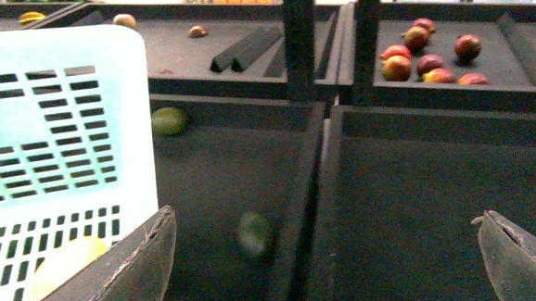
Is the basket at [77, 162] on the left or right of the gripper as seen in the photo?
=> Left.
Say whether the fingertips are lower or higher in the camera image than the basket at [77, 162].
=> Lower.
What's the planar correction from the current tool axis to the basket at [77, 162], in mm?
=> Left: 235 mm; down: 140 mm.
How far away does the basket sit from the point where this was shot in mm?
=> About 378 mm.
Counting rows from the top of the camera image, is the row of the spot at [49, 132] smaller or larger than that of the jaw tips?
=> Smaller.
